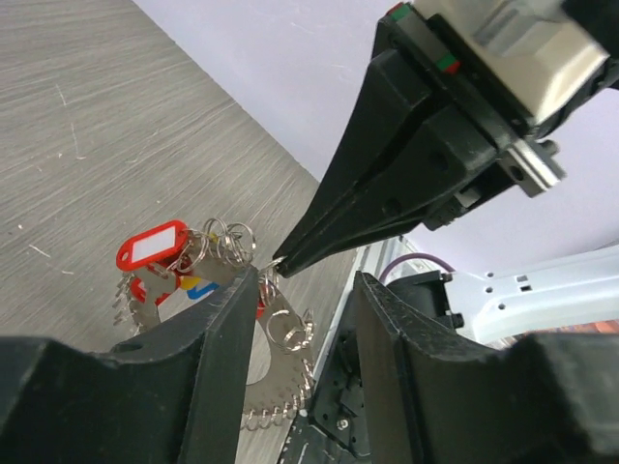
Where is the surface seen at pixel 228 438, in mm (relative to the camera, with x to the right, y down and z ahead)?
(-20, 51, 93)

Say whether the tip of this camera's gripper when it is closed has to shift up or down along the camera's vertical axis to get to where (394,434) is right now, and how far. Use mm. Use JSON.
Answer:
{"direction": "down", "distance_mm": 23}

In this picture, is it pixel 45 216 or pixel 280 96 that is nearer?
pixel 45 216

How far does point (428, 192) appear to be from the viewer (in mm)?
134

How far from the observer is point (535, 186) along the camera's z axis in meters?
0.121

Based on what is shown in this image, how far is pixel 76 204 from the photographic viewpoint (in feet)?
1.111

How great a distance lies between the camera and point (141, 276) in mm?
220

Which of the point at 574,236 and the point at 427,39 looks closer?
the point at 427,39

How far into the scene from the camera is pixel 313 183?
1.998 feet

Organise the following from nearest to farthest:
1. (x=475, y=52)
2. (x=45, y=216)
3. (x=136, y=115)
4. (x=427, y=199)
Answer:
1. (x=475, y=52)
2. (x=427, y=199)
3. (x=45, y=216)
4. (x=136, y=115)

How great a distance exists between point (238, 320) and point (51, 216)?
0.295 m

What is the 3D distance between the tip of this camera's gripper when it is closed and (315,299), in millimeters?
328

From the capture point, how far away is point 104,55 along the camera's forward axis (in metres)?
0.460

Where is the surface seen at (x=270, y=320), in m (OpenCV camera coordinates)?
(-0.021, 0.047, 0.205)

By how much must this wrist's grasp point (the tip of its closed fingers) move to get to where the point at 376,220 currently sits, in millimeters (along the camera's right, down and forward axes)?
(30, -22, 8)

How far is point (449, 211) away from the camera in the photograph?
17.2 cm

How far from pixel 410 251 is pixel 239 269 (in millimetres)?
541

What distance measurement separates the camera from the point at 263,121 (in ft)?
2.148

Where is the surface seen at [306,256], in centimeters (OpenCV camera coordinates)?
(-0.2, 1.1, 18.6)

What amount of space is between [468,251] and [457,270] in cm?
4.5

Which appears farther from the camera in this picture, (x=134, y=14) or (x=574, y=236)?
(x=574, y=236)

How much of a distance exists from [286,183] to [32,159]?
31.2 cm

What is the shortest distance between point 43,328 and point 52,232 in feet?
0.272

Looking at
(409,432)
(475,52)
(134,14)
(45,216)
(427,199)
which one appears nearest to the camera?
(409,432)

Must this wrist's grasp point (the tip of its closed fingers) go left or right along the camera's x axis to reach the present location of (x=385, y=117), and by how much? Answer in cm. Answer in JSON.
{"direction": "right", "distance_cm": 2.9}

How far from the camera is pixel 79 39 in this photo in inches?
17.60

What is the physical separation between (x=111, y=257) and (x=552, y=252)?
660mm
